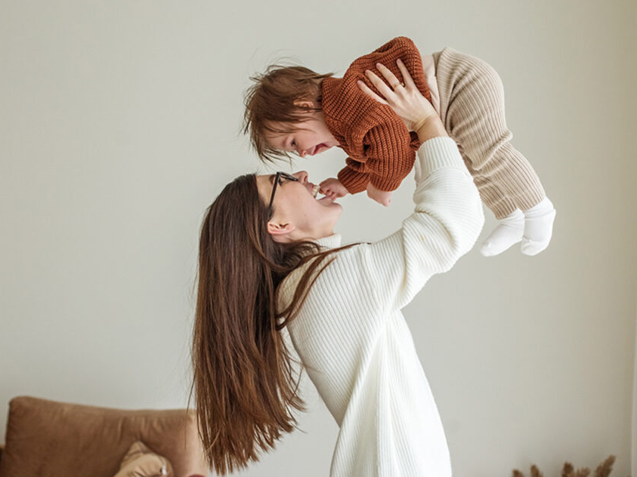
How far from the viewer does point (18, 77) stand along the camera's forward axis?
2827mm

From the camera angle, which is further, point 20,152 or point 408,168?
point 20,152

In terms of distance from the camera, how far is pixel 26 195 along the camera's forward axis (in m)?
2.84

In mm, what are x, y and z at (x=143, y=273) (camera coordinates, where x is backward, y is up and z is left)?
(-2793, -149, 739)

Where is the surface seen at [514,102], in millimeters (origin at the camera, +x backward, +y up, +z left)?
(-2596, 548, -786)

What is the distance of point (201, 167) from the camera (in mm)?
2743

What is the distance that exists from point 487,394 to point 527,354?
23 cm

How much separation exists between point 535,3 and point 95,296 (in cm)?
218

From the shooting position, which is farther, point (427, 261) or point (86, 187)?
point (86, 187)

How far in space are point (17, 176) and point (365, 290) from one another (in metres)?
2.15

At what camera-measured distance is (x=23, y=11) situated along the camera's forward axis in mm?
2816

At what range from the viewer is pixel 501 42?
260 centimetres

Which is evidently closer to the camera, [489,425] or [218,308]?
[218,308]

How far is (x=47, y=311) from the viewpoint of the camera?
9.33 feet

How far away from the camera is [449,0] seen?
2.62 meters

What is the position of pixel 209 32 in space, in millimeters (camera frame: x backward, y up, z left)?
(-2734, 857, 452)

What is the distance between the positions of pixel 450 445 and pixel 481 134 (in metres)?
1.70

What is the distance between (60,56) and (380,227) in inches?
60.5

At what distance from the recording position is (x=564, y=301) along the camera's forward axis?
262 centimetres

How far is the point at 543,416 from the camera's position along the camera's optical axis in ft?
8.70

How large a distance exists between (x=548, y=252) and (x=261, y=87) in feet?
5.24
